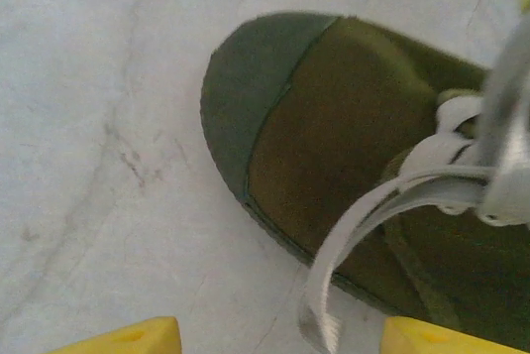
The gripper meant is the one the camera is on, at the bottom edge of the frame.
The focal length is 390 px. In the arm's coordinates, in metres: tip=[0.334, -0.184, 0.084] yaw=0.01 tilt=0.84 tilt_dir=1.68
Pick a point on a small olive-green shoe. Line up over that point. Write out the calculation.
Small olive-green shoe: at (319, 103)
Going straight down, the gripper lands at: (299, 342)
Offset right in the picture: about 0.013 m
Offset up in the picture: about 0.080 m
Picture right, in the arm's axes = (cos(yaw), sin(yaw)) = (cos(0.01), sin(0.01)) = (1.000, 0.010)
Picture up, in the arm's axes = (-sin(yaw), cos(yaw)) = (-0.010, 1.000)
Move = offset right * picture right + offset up * picture up = 0.013 * (1.000, 0.010) + 0.080 * (-0.010, 1.000) = (0.012, 0.080) m
Target = tip + move = (0.334, -0.184) + (0.012, 0.080) = (0.346, -0.104) m
Length of the move = sqrt(0.012^2 + 0.080^2) = 0.081 m
Already lined up (within 0.02 m)? 0.081 >= 0.02, so no
